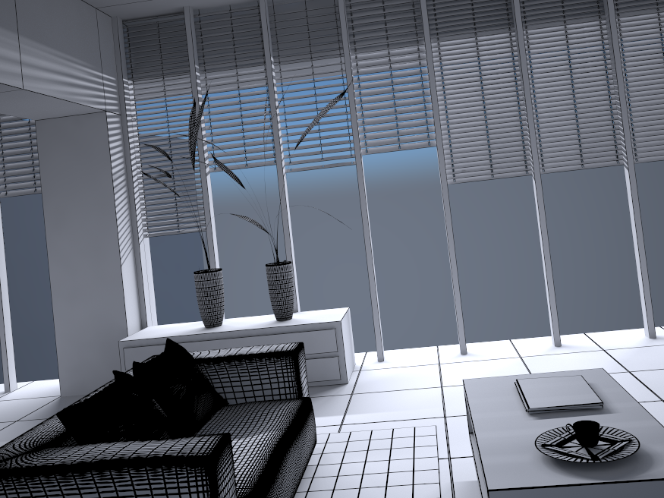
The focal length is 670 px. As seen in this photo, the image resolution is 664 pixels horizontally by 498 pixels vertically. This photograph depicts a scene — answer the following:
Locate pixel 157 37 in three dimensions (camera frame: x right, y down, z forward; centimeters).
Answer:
(-149, -180, 560)

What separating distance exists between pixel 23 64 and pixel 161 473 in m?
3.10

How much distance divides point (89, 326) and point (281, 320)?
1568 mm

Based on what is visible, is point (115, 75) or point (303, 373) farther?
point (115, 75)

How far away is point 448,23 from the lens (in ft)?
17.3

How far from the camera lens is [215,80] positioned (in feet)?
20.2

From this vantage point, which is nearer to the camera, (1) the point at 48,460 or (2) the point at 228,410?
(1) the point at 48,460

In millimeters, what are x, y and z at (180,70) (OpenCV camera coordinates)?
(-1292, -1519, 5626)

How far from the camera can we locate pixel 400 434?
375cm

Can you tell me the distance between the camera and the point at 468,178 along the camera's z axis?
5361mm

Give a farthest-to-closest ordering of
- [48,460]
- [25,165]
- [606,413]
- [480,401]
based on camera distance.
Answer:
[25,165] → [480,401] → [606,413] → [48,460]

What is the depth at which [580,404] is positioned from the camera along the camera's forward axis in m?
2.64

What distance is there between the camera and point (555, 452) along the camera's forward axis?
2.23 m

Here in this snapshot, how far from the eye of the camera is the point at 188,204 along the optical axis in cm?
567

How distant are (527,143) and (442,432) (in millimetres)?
2577

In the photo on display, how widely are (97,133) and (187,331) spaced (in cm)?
173

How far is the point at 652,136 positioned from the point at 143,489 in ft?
15.1

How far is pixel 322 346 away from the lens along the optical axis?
488 cm

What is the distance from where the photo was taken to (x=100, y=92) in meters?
5.23

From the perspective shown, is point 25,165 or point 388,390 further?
point 25,165

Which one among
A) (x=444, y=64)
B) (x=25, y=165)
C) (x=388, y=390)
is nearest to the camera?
(x=388, y=390)

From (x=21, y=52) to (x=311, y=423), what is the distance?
2.92 meters

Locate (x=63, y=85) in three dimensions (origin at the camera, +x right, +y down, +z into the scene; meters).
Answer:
(-1.90, -1.15, 4.68)
